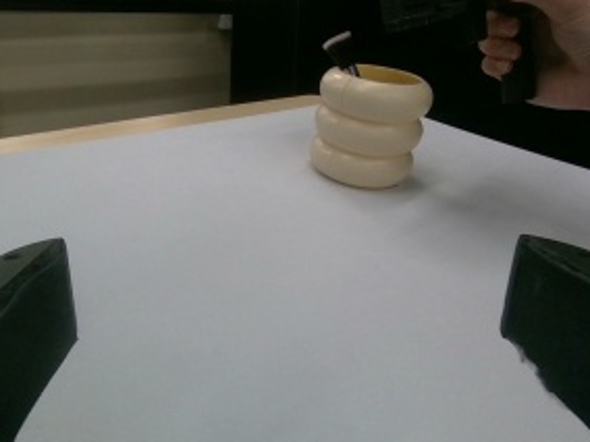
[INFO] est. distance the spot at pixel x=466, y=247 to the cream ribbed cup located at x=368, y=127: 13.0 centimetres.
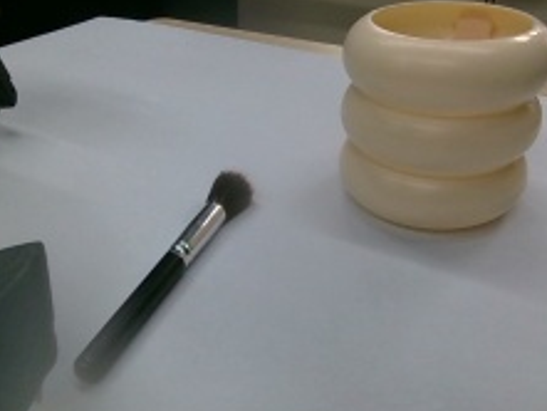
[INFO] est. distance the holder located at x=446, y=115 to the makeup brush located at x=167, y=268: 14.9 centimetres.
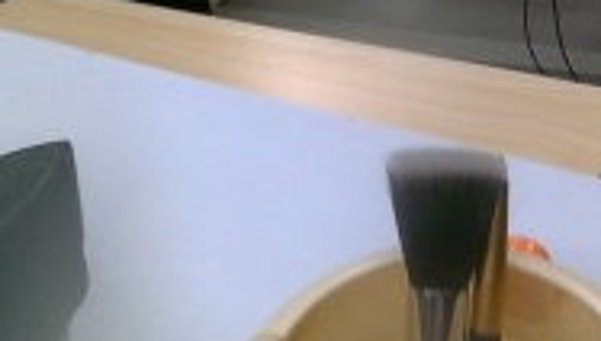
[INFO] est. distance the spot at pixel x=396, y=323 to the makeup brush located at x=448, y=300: 3.0 centimetres.
